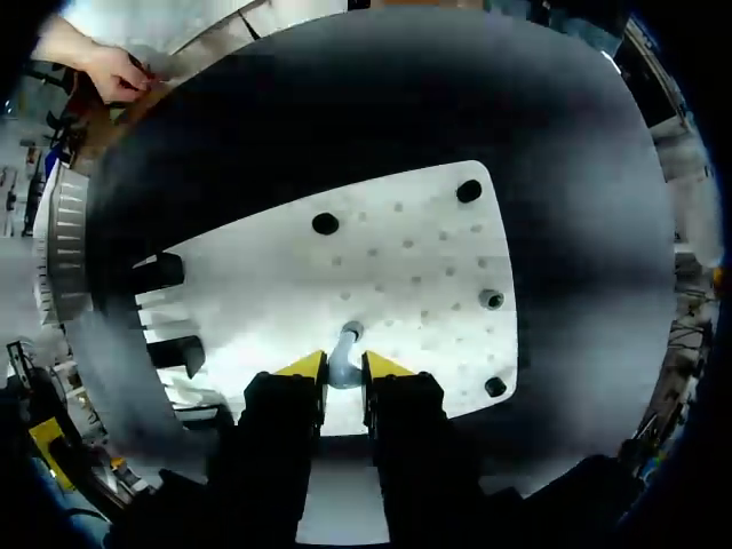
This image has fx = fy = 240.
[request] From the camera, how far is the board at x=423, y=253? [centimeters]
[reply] Approx. 12.8 centimeters
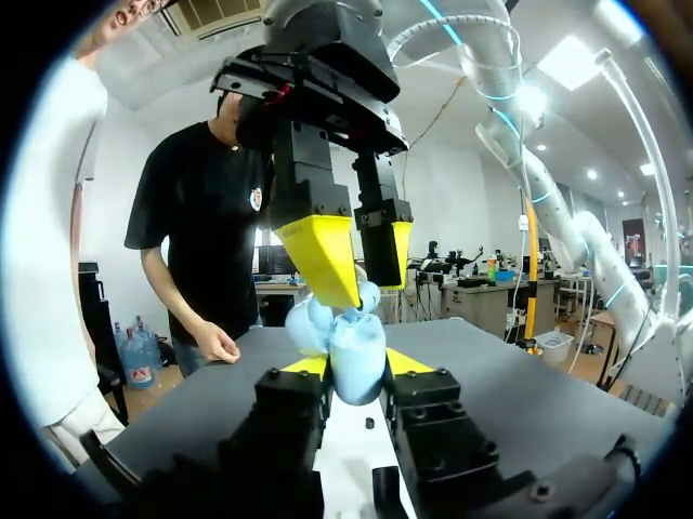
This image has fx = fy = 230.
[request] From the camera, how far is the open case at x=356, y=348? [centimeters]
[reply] Approx. 9.0 centimeters
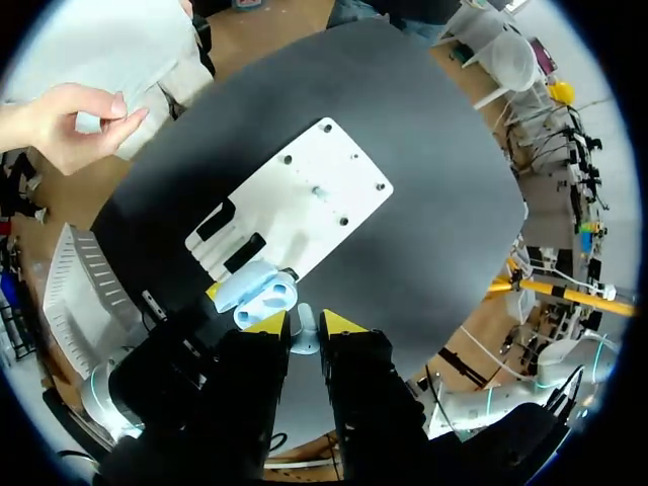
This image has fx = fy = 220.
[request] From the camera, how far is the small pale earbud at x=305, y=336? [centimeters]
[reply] Approx. 9.9 centimeters
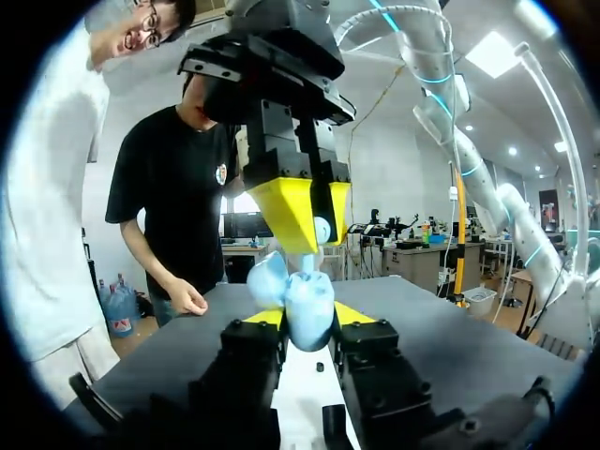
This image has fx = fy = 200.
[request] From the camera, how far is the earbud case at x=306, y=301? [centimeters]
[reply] Approx. 9.3 centimeters
